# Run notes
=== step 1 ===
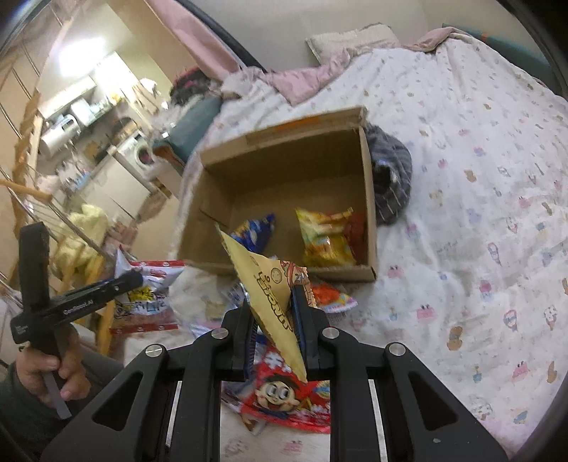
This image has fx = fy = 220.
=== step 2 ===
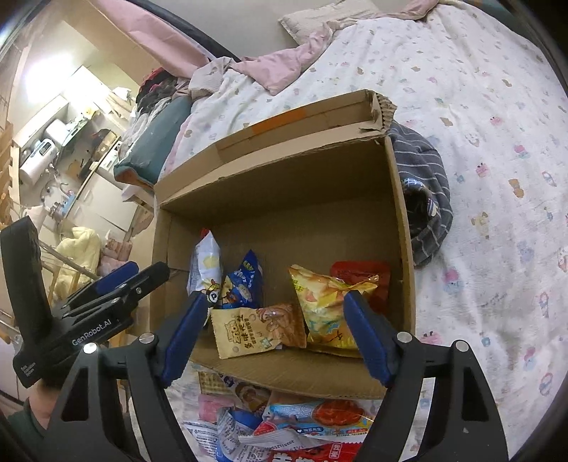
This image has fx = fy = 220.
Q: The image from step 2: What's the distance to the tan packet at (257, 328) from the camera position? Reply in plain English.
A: About 0.228m.
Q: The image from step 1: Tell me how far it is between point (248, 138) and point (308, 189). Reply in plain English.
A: roughly 0.241m
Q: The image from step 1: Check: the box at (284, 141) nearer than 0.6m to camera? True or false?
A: true
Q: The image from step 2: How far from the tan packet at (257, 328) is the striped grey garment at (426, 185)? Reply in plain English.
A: ~0.237m
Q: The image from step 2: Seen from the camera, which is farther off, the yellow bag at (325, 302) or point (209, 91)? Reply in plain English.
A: Point (209, 91), it's more distant.
